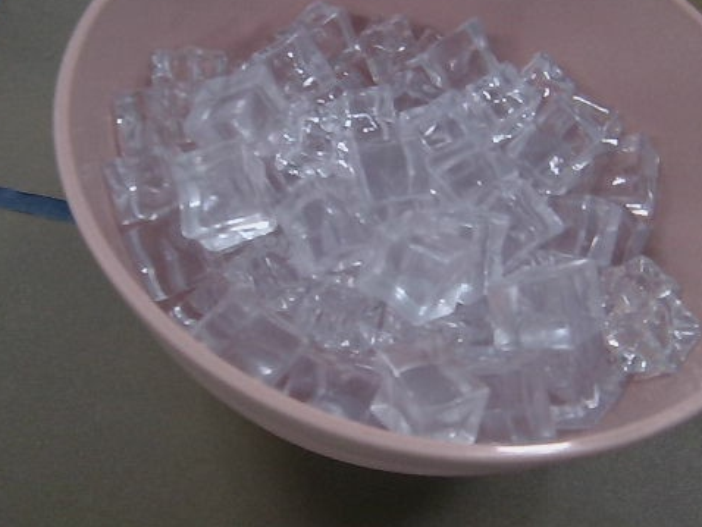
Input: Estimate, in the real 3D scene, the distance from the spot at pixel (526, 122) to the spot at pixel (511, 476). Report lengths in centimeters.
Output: 12.0 centimeters
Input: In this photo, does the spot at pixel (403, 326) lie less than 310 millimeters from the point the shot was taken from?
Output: yes
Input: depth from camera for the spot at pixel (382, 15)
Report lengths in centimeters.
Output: 25.7 centimeters
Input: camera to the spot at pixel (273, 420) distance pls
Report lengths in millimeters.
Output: 147 millimeters
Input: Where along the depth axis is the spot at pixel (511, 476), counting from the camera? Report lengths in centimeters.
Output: 23.2 centimeters
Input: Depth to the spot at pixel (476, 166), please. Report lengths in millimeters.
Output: 220 millimeters
